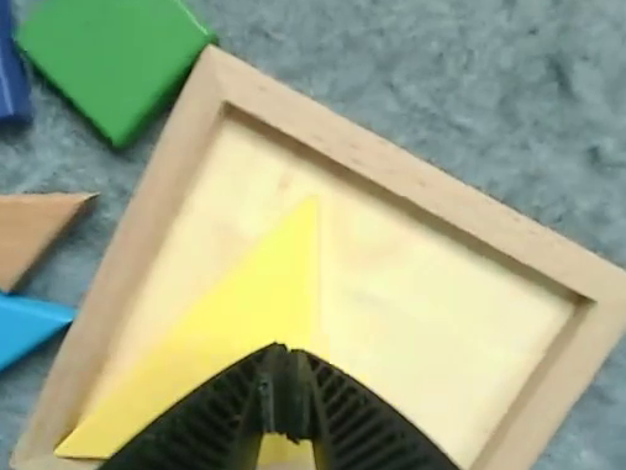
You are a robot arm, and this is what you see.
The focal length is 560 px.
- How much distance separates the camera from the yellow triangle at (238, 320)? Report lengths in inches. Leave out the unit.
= 5.5
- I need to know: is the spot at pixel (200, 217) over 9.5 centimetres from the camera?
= Yep.
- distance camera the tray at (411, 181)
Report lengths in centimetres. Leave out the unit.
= 12.9
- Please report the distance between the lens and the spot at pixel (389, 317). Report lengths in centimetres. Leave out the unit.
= 14.0
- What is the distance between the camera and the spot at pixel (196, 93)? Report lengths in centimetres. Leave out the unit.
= 13.0
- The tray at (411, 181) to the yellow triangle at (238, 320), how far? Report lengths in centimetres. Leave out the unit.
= 5.5
